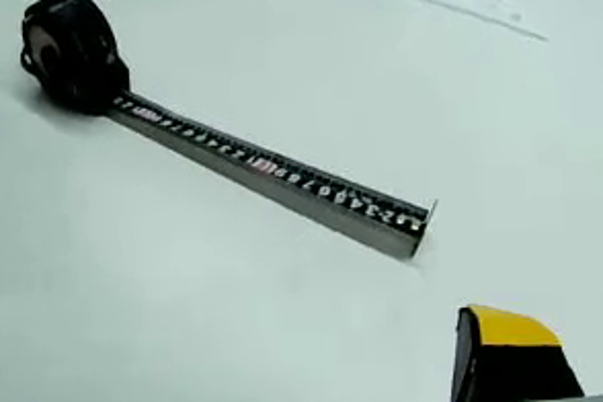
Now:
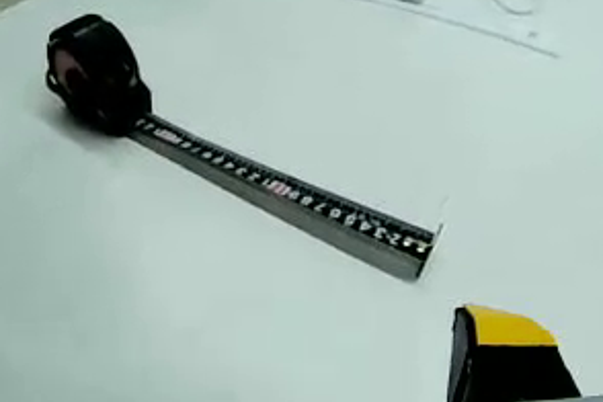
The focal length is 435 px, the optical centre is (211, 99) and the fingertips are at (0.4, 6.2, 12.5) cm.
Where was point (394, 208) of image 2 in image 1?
[385, 186]
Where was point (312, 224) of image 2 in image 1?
[301, 202]
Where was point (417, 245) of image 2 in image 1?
[411, 223]
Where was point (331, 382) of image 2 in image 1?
[327, 366]
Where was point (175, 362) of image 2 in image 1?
[163, 346]
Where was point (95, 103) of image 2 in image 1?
[69, 80]
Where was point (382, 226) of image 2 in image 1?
[374, 204]
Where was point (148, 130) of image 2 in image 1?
[126, 108]
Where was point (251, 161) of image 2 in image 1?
[235, 138]
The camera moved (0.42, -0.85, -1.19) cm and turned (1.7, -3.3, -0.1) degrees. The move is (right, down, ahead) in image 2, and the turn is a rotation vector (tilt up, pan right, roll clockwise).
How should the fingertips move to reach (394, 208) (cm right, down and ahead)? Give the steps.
Same point in image 1: (385, 186)
Lens distortion: too large to triangulate
Depth by eye ~ 25.2 cm
Right of the camera ~ 11.6 cm
Down from the camera ~ 6.9 cm
Offset = (right, down, depth) - fingertips = (11.6, 6.9, 25.2) - (0.4, 6.2, 12.5) = (11.2, 0.7, 12.7) cm
Between the fingers? no
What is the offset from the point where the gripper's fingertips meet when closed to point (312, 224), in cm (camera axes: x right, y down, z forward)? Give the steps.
Same point in image 1: (301, 202)
Lens distortion: too large to triangulate
Depth by eye ~ 24.4 cm
Right of the camera ~ 6.0 cm
Down from the camera ~ 7.4 cm
Offset = (right, down, depth) - fingertips = (6.0, 7.4, 24.4) - (0.4, 6.2, 12.5) = (5.6, 1.2, 11.9) cm
Between the fingers? no
